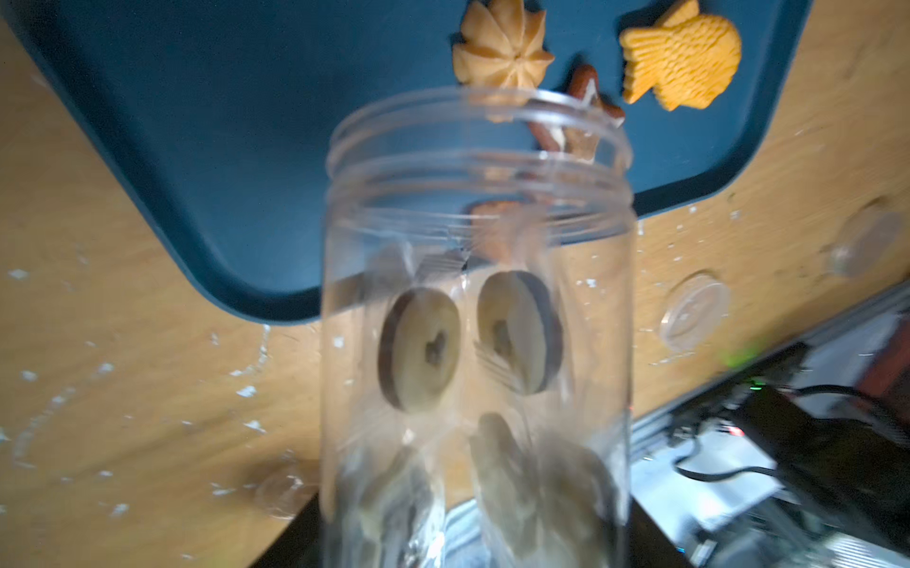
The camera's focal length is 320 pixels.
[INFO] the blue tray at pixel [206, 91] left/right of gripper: left
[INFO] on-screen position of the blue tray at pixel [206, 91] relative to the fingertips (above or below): above
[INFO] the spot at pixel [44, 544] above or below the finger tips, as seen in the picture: below
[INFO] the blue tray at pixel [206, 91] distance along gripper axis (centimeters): 6
